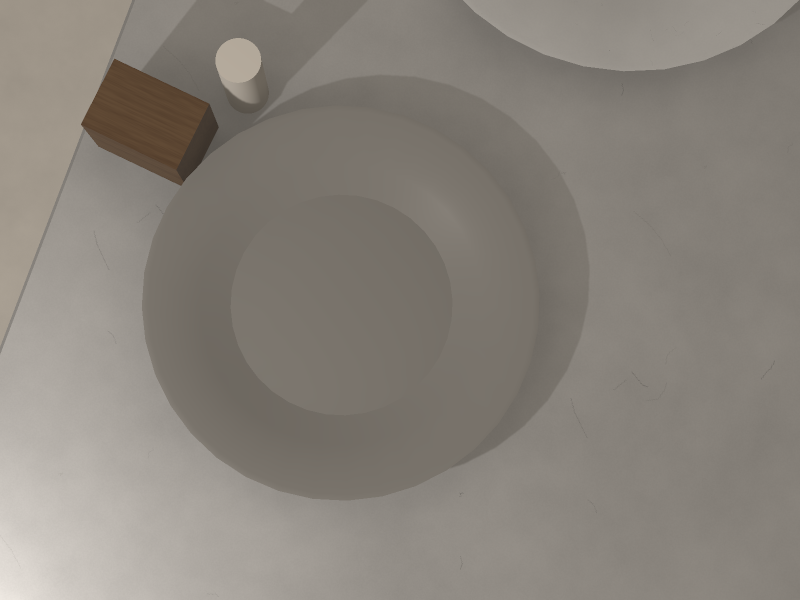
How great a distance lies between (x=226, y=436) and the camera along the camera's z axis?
806mm

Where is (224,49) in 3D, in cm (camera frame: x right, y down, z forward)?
(-8.8, -12.6, 77.8)

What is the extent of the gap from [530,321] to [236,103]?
194mm

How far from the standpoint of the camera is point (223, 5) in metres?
0.850

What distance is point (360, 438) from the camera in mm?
818

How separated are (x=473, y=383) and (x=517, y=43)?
0.190m

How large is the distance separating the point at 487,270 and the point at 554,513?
0.441ft

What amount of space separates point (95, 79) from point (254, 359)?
723mm

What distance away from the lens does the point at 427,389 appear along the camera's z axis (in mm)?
825

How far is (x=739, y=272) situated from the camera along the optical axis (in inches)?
33.18

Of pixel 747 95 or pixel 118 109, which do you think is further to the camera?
pixel 747 95

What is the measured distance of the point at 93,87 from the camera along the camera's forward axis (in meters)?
1.473

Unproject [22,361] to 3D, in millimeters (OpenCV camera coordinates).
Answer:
(-201, 33, 827)

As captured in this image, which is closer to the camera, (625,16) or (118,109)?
(118,109)

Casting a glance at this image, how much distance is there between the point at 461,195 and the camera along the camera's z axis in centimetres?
82.7

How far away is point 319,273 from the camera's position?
832mm
